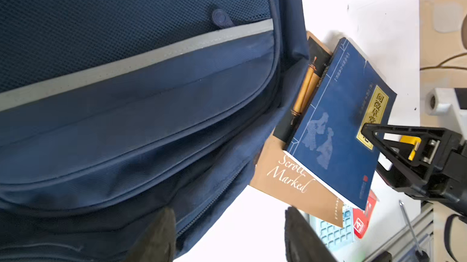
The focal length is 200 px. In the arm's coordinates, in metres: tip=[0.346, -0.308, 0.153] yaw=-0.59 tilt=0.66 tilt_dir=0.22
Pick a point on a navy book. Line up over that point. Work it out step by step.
Navy book: at (353, 100)
Going straight down, the gripper lands at: (183, 171)
Offset right in the picture ≈ 0.250 m
Offset up in the picture ≈ 0.055 m
Picture right, in the arm's axes = (cos(yaw), sin(yaw)) = (cos(-0.59), sin(-0.59)) = (0.831, -0.556)
Picture up, in the arm's axes = (-sin(yaw), cos(yaw)) = (0.556, 0.831)
Move = offset right · picture right + offset up · picture up = 0.250 · (0.831, -0.556) + 0.055 · (0.556, 0.831) = (0.238, -0.093) m
Goal = tip + move = (0.346, -0.308) + (0.238, -0.093) = (0.584, -0.401) m
Distance to move = √(0.238² + (-0.093)²) = 0.256 m
Lined up before the move (within 0.02 m)? 0.256 ≥ 0.02, so no
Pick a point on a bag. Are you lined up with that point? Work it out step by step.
Bag: at (126, 48)
Going straight down, the gripper lands at: (183, 171)
Offset right in the picture ≈ -0.040 m
Offset up in the picture ≈ 0.086 m
Picture right, in the arm's axes = (cos(yaw), sin(yaw)) = (cos(-0.59), sin(-0.59)) = (0.831, -0.556)
Picture up, in the arm's axes = (-sin(yaw), cos(yaw)) = (0.556, 0.831)
Move = offset right · picture right + offset up · picture up = -0.040 · (0.831, -0.556) + 0.086 · (0.556, 0.831) = (0.015, 0.094) m
Goal = tip + move = (0.346, -0.308) + (0.015, 0.094) = (0.361, -0.214) m
Distance to move = √(0.015² + 0.094²) = 0.095 m
Lined up (within 0.02 m)? 0.095 ≥ 0.02, so no
